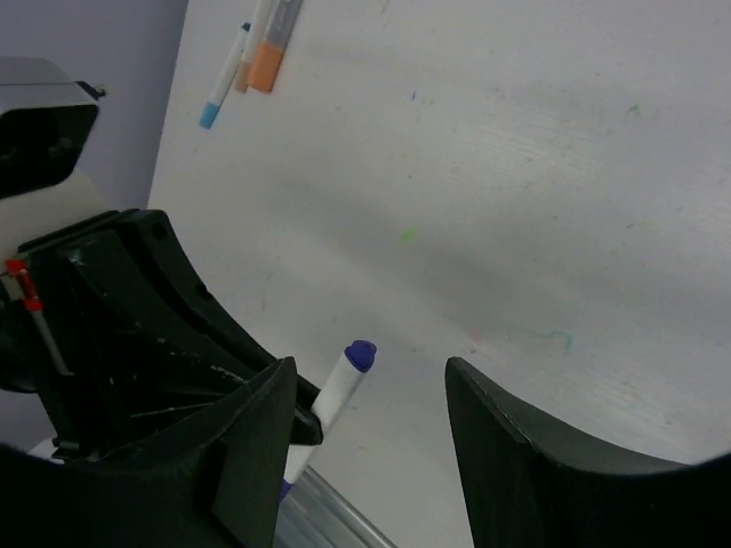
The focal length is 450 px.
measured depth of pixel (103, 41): 51.6 centimetres.
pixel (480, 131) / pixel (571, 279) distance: 12.4 centimetres.
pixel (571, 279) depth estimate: 29.2 centimetres.
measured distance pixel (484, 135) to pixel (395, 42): 11.7 centimetres.
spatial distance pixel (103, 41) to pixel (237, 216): 26.6 centimetres.
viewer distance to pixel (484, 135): 32.4 centimetres.
